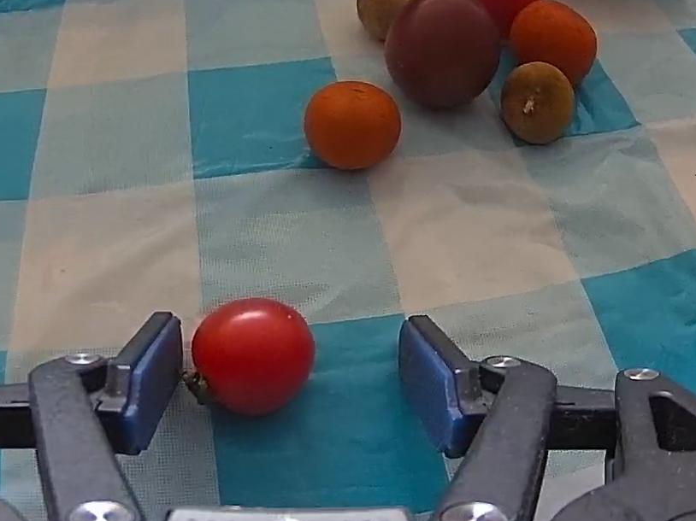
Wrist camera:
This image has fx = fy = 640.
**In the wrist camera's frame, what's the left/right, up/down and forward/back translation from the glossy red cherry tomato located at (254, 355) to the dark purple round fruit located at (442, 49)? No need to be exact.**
6 cm to the right, 8 cm up, 6 cm forward

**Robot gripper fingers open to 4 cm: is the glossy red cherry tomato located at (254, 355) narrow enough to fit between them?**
yes

